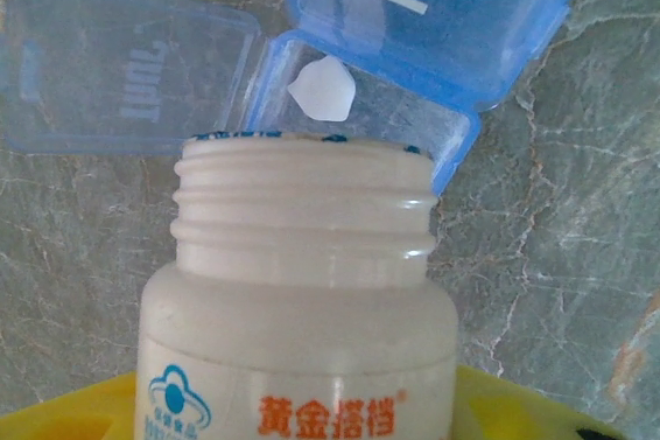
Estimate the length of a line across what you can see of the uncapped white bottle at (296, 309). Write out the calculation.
Real size ≈ 4.7 cm
Edges: (140, 309), (455, 309)
Apparent size = 455 − 140 = 315 px
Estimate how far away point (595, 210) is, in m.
0.100
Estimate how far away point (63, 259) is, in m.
0.156
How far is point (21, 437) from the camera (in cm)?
6.6
